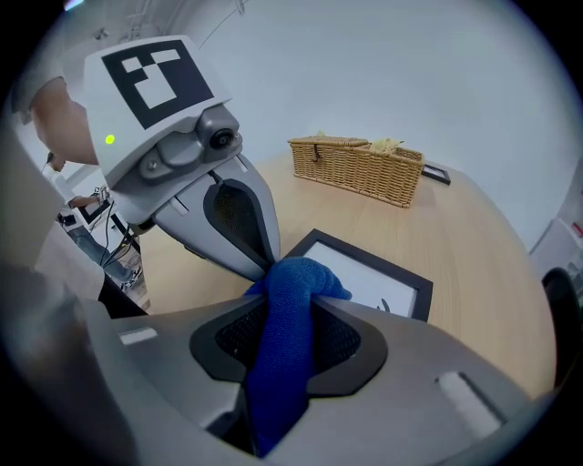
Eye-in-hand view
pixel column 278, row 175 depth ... 40.9 centimeters.
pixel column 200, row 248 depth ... 8.1 centimeters.
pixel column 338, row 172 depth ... 28.0 centimeters.
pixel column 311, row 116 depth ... 73.7 centimeters.
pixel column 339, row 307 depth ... 7.3 centimeters.
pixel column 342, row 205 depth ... 24.1 centimeters.
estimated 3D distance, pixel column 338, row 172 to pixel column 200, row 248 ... 29.0 centimeters.
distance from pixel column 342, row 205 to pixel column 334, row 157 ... 11.1 centimeters.
